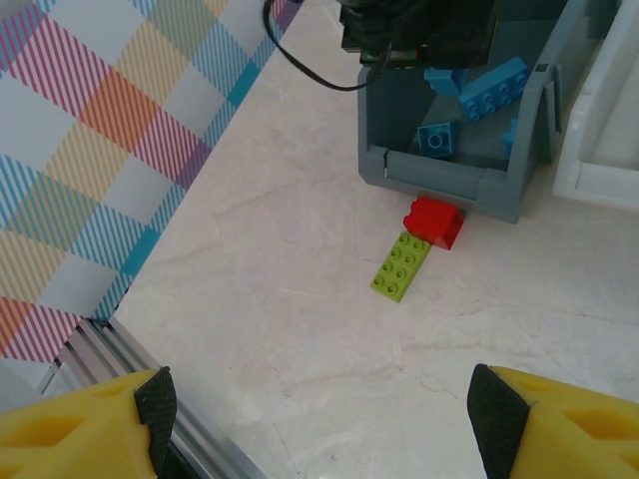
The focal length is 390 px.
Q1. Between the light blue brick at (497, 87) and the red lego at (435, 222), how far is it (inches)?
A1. approx. 5.8 inches

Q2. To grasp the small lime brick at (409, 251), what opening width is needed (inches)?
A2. approx. 1.3 inches

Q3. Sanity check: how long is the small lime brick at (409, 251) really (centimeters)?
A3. approx. 6.2 centimeters

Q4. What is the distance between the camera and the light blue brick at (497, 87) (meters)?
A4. approx. 0.369 meters

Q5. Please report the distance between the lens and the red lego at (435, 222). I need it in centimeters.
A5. approx. 34.9 centimeters

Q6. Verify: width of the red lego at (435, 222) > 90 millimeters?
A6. nope

